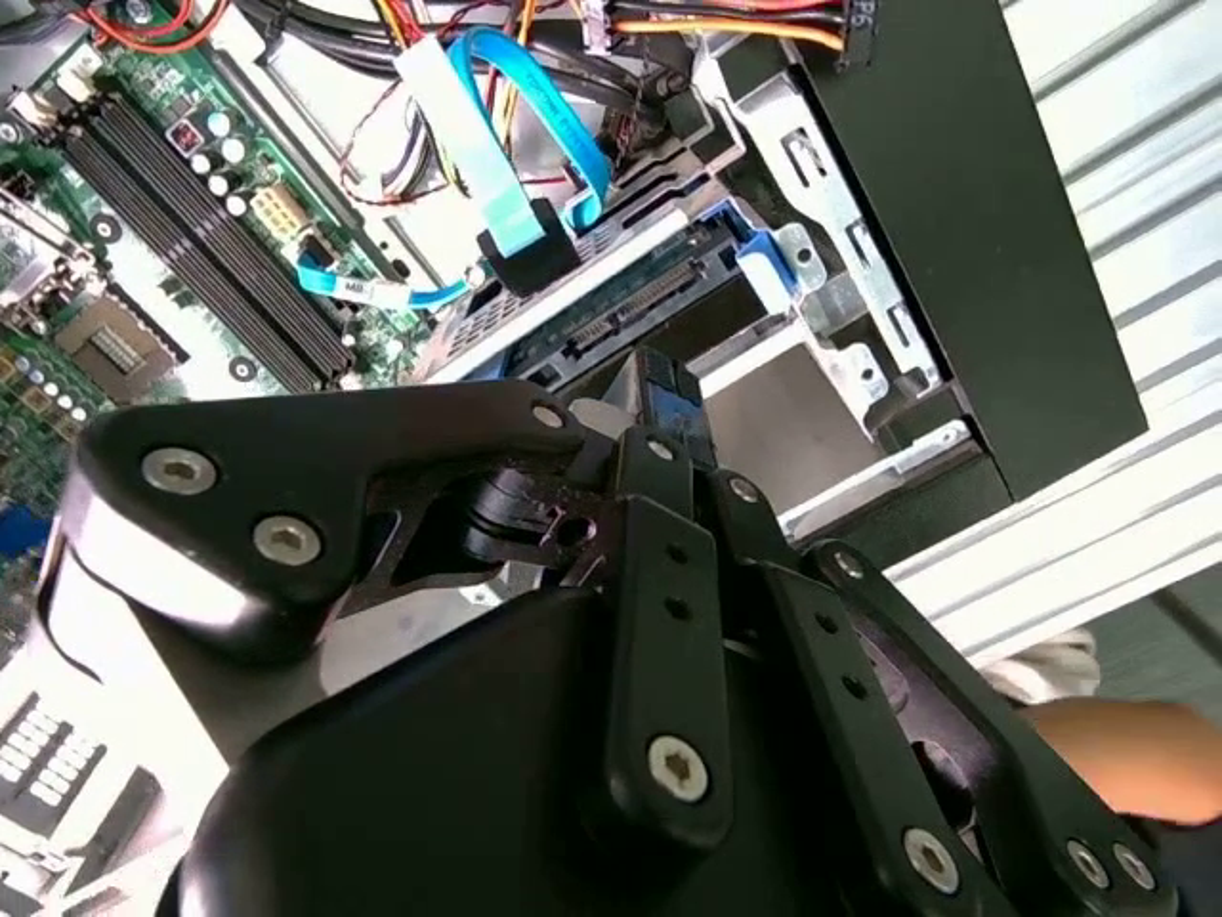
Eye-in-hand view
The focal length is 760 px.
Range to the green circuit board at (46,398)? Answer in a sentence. The green circuit board at (46,398) sits 334 millimeters from the camera.
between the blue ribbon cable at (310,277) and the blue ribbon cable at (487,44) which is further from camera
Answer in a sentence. Of the blue ribbon cable at (310,277) and the blue ribbon cable at (487,44), the more remote from the camera is the blue ribbon cable at (310,277).
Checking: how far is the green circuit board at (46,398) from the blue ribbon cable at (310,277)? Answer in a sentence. Measured point to point, the green circuit board at (46,398) and the blue ribbon cable at (310,277) are 162 millimeters apart.
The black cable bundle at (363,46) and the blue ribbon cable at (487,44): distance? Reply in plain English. Straight-line distance, the black cable bundle at (363,46) to the blue ribbon cable at (487,44): 96 millimeters.
